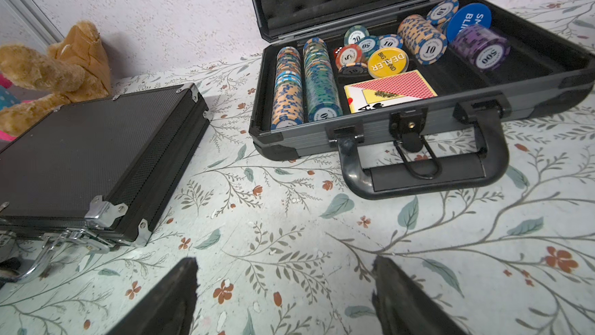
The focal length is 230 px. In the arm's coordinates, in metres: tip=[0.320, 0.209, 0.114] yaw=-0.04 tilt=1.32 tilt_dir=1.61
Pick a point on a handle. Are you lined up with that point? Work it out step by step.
Handle: pixel (476, 169)
Where the gripper would land if lowered vertically: (328, 330)
Error right in the picture ≈ 0.138 m
Error up in the picture ≈ 0.092 m
Picture right, in the arm's axes = (cos(yaw), sin(yaw)) = (cos(-0.04), sin(-0.04)) = (0.999, -0.040)
Picture up, in the arm's axes = (-sin(yaw), cos(yaw)) = (0.040, 0.999)
Move = error right × picture right + error up × picture up = 0.138 × (0.999, -0.040) + 0.092 × (0.040, 0.999) = (0.142, 0.086) m
Goal = tip + move = (0.320, 0.209) + (0.142, 0.086) = (0.462, 0.295) m
Length of the move = √(0.142² + 0.086²) = 0.166 m
Lined up (within 0.02 m)? 0.166 ≥ 0.02, so no
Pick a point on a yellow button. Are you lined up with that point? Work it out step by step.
Yellow button: pixel (389, 60)
Where the gripper would land if lowered vertically: (328, 330)
Error right in the picture ≈ 0.122 m
Error up in the picture ≈ 0.261 m
Picture right, in the arm's axes = (cos(yaw), sin(yaw)) = (cos(-0.04), sin(-0.04)) = (0.999, -0.040)
Picture up, in the arm's axes = (-sin(yaw), cos(yaw)) = (0.040, 0.999)
Move = error right × picture right + error up × picture up = 0.122 × (0.999, -0.040) + 0.261 × (0.040, 0.999) = (0.132, 0.256) m
Goal = tip + move = (0.320, 0.209) + (0.132, 0.256) = (0.452, 0.465) m
Length of the move = √(0.132² + 0.256²) = 0.288 m
Lined up (within 0.02 m)? 0.288 ≥ 0.02, so no
